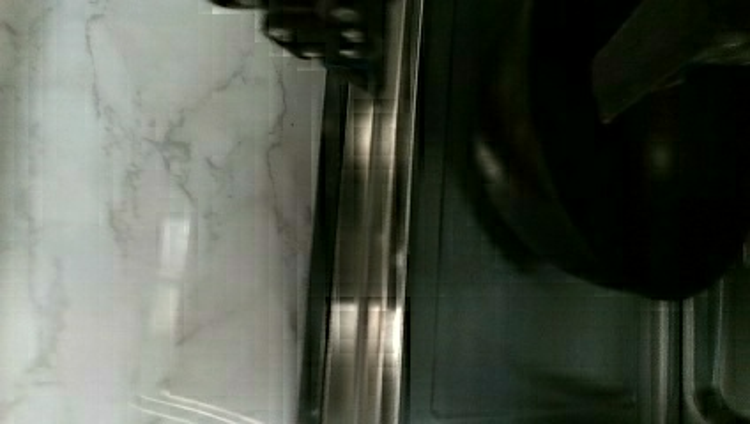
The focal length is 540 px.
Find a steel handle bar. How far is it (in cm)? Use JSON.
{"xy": [372, 219], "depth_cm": 22.5}
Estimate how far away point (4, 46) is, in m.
0.203
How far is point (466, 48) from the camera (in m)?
0.249
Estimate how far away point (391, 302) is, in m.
0.226
